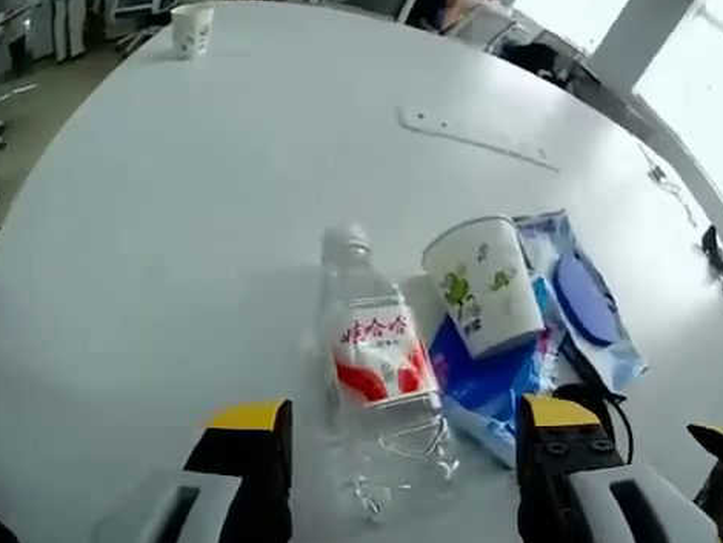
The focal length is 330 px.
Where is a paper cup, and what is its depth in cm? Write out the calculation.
Position in the image: (476, 262)
Endpoints: (462, 223), (503, 349)
Size in pixels = sqrt((503 - 462)**2 + (349 - 223)**2) = 133 px
Actual size ~ 8.5 cm
Distance from the camera = focal length * actual size / size in pixels = 330 * 8.5 / 133 = 21.1 cm
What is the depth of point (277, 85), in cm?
35.4
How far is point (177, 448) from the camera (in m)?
0.131
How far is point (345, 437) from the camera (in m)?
0.166
